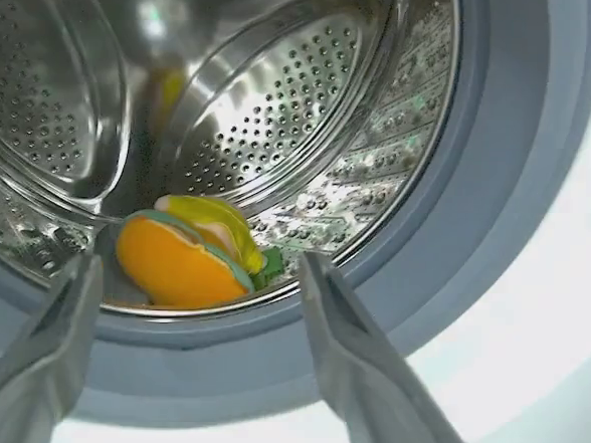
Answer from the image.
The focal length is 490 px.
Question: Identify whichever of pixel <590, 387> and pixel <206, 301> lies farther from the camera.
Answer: I think pixel <206, 301>.

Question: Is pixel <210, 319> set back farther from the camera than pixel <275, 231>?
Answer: No.

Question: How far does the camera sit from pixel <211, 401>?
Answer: The camera is 0.281m from pixel <211, 401>.

